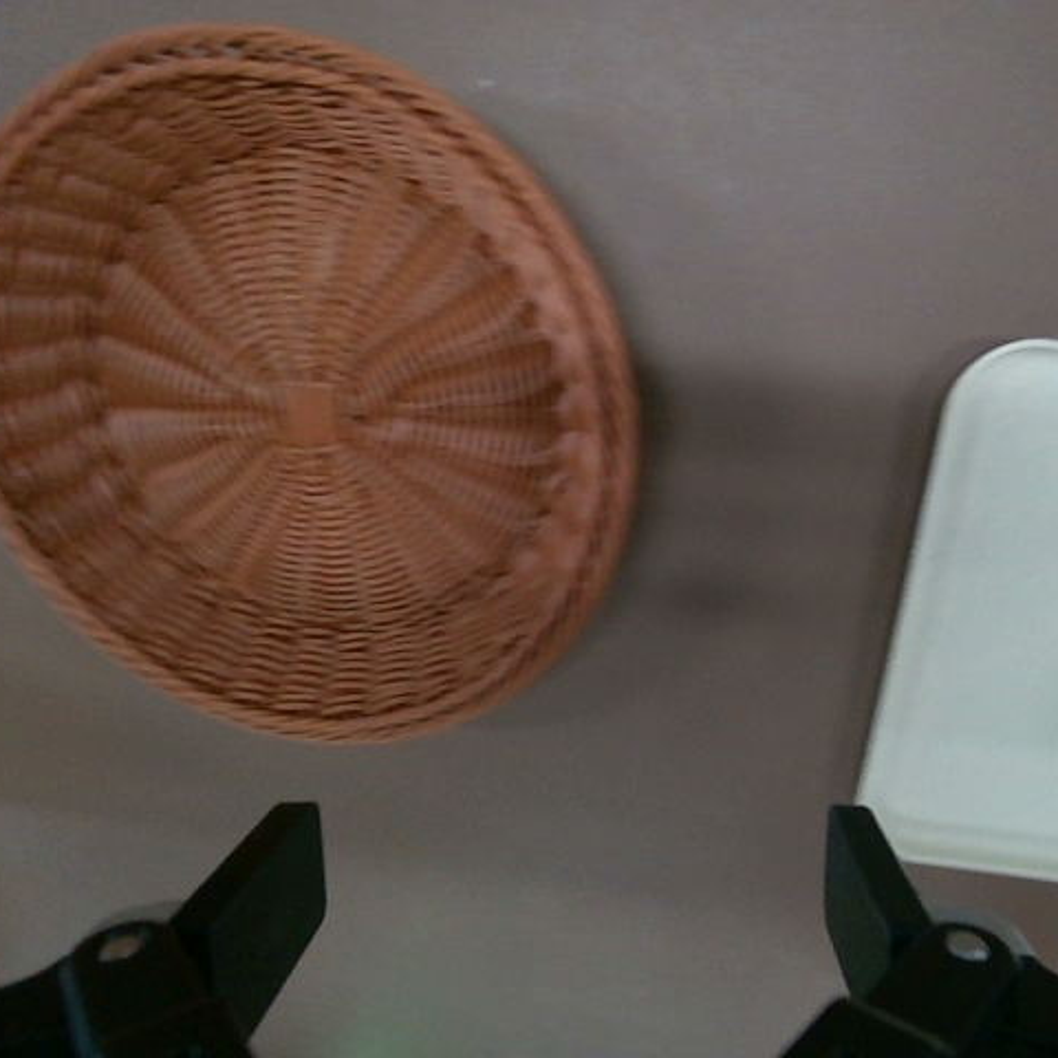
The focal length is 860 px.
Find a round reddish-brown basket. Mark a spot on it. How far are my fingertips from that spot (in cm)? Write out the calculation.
Where the fingertips would meet: at (581, 814), depth ≈ 16.3 cm
Round reddish-brown basket: at (289, 364), depth ≈ 37.6 cm
Forward = object depth - fingertip depth = 37.6 - 16.3 = 21.3 cm
Right of the fingertips ≈ -14.5 cm
Down from the fingertips ≈ -13.0 cm
Total distance = sqrt(forward^2 + right^2 + down^2) = sqrt(21.3^2 + (-14.5)^2 + (-13.0)^2) = 28.9 cm
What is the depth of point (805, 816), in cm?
44.9
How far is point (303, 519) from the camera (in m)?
0.403
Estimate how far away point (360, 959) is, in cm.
51.5
